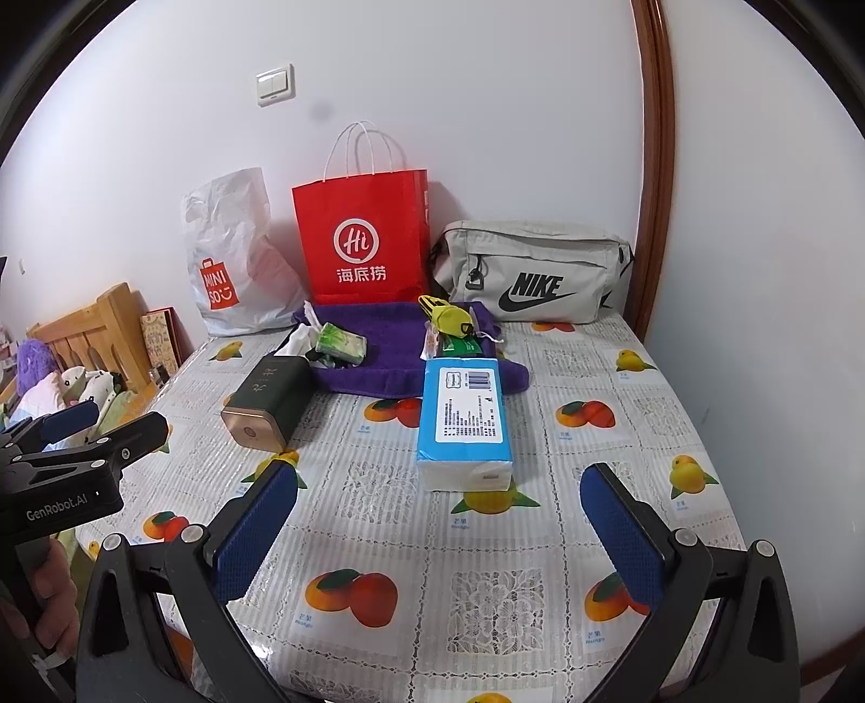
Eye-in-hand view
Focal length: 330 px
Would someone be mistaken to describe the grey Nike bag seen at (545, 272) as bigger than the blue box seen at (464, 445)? no
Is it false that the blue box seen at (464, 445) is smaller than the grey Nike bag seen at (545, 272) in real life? no
